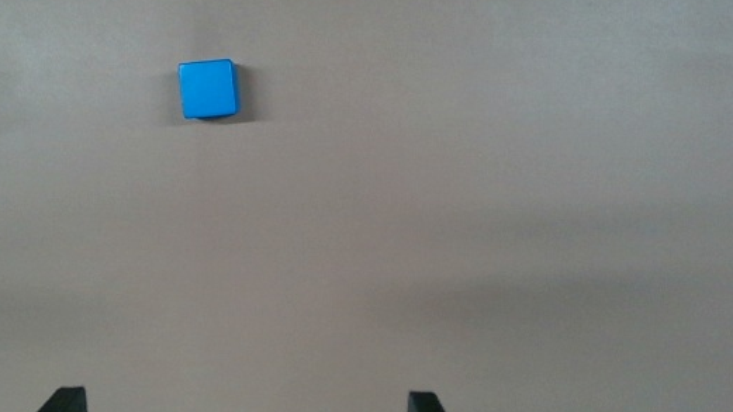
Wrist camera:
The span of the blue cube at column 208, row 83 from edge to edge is fifty-one millimetres.
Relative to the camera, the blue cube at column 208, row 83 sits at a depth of four hundred ninety millimetres.
